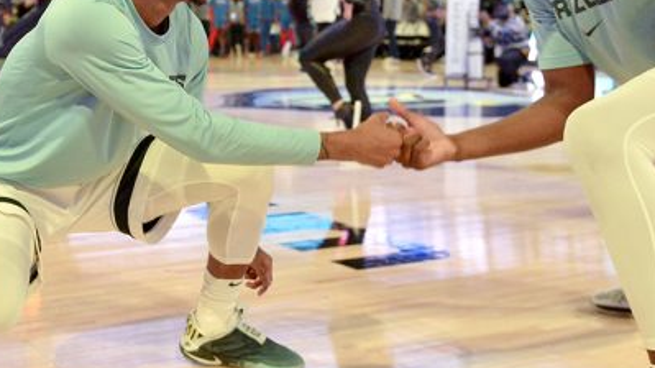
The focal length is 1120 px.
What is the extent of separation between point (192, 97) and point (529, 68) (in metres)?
12.0

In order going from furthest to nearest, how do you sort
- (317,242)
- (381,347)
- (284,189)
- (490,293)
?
(284,189)
(317,242)
(490,293)
(381,347)

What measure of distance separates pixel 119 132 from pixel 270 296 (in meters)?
1.08

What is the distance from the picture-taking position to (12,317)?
2419 mm

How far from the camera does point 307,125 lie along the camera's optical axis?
8.50m

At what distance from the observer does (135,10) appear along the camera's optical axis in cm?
261

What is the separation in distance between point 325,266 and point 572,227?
1.26m

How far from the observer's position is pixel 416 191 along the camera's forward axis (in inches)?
224

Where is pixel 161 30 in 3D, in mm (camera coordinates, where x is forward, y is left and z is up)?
(2705, 400, 371)

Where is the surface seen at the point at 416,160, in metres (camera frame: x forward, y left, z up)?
(2.63, -0.21, 0.06)

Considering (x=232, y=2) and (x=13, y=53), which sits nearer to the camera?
(x=13, y=53)

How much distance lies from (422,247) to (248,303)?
1.02m

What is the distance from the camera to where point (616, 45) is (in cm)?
251

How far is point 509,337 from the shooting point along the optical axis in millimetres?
3146

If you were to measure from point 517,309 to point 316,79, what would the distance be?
4.75 meters

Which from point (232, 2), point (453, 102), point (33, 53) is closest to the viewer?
point (33, 53)

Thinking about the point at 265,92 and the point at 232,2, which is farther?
the point at 232,2

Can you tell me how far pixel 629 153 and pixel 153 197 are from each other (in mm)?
1255

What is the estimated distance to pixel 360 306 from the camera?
11.4 ft

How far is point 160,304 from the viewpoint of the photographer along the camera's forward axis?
11.6ft

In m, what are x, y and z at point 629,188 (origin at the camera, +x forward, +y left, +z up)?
(2.01, -0.55, -0.01)

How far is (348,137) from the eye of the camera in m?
2.48
